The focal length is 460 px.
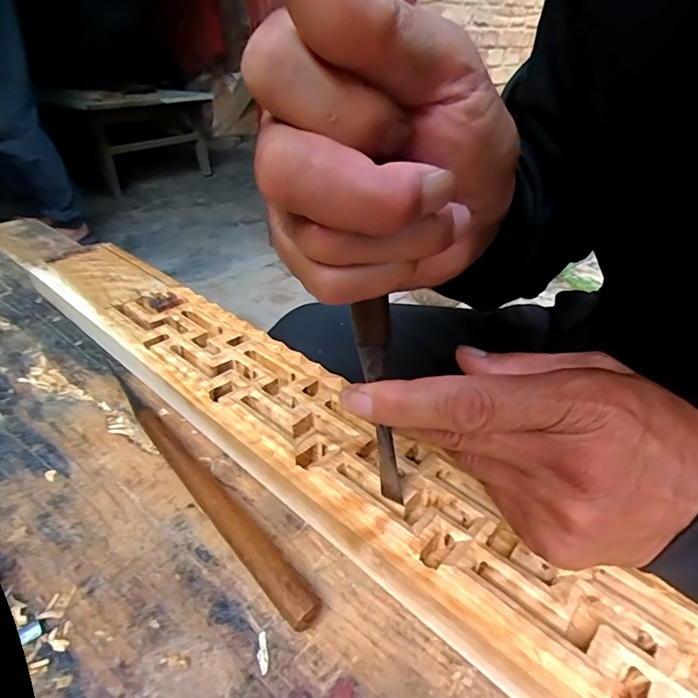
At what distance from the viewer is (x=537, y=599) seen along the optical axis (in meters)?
0.194

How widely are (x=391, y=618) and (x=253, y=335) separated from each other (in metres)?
0.214

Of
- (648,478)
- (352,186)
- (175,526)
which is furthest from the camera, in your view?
(175,526)

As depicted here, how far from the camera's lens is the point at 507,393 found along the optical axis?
173 millimetres

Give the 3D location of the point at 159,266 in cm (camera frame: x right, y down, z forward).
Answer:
(-66.4, -29.0, 160.9)

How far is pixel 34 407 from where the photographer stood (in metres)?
0.318

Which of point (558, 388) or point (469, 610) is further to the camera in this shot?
point (469, 610)

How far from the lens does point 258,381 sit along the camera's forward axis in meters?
0.303

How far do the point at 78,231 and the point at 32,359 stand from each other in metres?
1.582

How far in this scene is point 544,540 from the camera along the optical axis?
0.605ft

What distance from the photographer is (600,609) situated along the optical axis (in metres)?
0.195

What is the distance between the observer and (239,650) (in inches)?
7.84

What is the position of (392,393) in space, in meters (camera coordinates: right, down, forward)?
(0.017, 0.018, 0.183)

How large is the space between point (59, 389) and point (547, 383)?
1.091 ft

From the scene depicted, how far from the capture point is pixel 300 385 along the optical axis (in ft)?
0.990

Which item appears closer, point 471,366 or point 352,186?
point 352,186

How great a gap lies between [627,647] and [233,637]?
161 millimetres

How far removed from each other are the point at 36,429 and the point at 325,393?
19.1cm

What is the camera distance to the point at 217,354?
32.6cm

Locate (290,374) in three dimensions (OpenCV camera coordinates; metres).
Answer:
(-0.040, 0.018, 0.316)

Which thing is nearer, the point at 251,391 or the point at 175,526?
the point at 175,526

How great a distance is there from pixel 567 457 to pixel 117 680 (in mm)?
200

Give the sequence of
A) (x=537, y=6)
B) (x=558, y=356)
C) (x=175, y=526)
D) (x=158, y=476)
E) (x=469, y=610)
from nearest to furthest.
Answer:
(x=469, y=610) < (x=558, y=356) < (x=175, y=526) < (x=158, y=476) < (x=537, y=6)
